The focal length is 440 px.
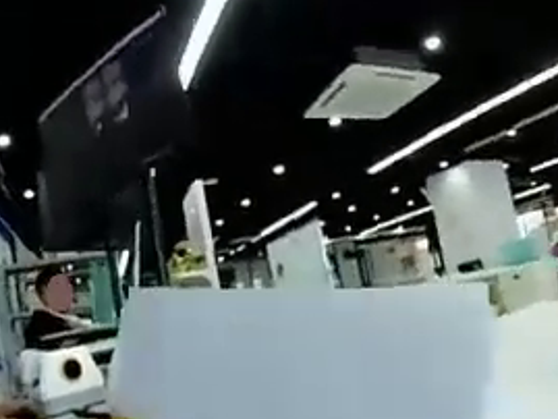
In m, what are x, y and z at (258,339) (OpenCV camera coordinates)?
(-0.014, 0.083, 0.273)

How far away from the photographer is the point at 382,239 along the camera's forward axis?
5214mm

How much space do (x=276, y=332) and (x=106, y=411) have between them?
9.18 inches

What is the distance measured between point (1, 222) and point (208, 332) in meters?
5.572

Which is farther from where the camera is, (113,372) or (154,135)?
(154,135)

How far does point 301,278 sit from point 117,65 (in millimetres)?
2242

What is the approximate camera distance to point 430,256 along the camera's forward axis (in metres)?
5.090

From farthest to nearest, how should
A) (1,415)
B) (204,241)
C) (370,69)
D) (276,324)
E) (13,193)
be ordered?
(13,193) > (204,241) > (370,69) > (1,415) > (276,324)

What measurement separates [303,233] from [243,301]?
8.665ft

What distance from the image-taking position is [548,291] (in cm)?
321.8

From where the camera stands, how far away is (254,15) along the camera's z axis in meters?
2.977

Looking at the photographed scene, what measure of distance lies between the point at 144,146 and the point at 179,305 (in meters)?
0.703

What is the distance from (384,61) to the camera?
10.788 feet

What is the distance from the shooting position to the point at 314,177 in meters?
5.598

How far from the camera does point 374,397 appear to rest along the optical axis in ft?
0.702

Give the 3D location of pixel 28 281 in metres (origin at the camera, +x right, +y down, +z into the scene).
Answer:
(-3.325, 0.836, 5.019)

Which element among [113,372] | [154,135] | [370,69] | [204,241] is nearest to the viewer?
[113,372]

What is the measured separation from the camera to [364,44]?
11.467 ft

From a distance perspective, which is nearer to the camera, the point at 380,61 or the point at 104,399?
the point at 104,399

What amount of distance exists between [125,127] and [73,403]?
74.3 cm

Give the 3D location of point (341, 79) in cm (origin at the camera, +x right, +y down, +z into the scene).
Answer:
(47.7, -104.4, 336.8)

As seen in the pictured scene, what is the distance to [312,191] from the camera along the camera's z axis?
5.693 metres

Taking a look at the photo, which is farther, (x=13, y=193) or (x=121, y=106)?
(x=13, y=193)
